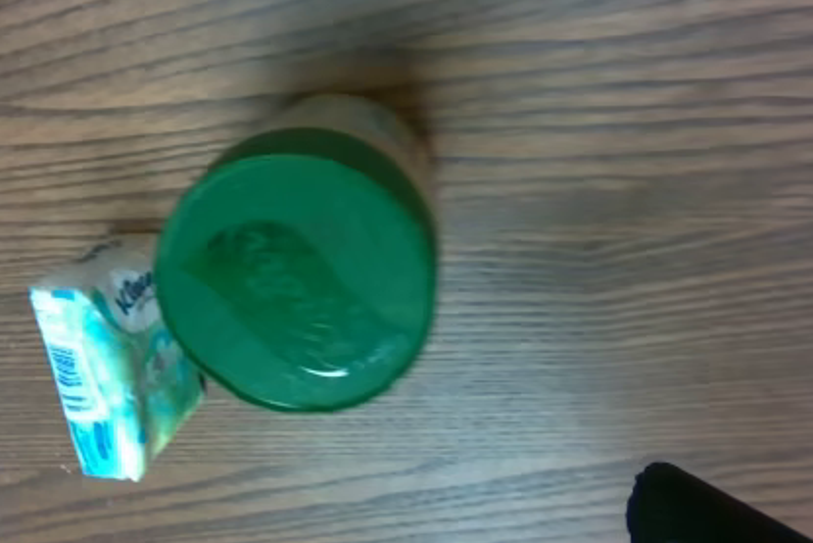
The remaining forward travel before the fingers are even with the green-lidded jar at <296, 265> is 6 cm.
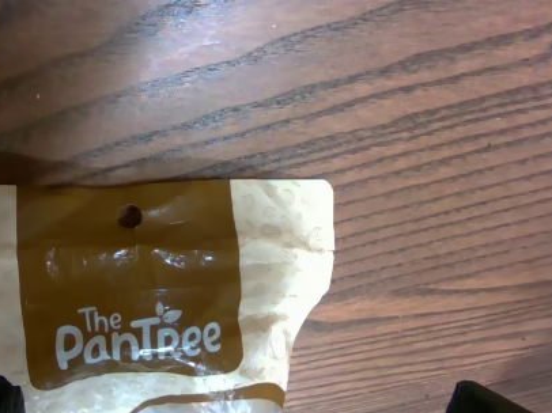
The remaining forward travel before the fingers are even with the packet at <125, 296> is 5 cm.
